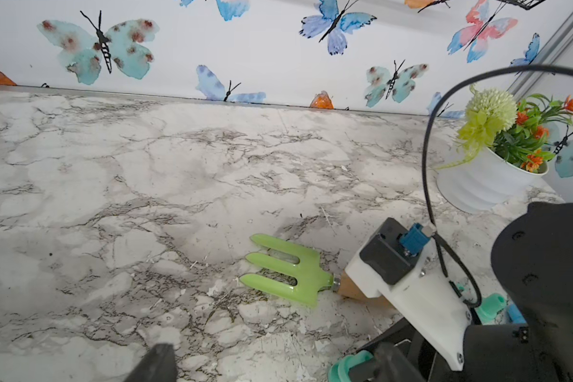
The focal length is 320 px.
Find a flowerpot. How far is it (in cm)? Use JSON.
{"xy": [479, 184], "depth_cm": 49.9}
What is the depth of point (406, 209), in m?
0.511
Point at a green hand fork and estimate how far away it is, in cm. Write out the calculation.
Pixel: (315, 280)
Edges: (246, 257), (333, 284)
Apparent size = sqrt((333 - 246)**2 + (284 - 257)**2) = 91 px
Physical size ~ 10.7 cm
Distance = focal length * physical size / apparent size = 320 * 10.7 / 91 = 37.6 cm
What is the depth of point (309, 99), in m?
0.648
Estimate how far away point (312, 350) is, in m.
0.331
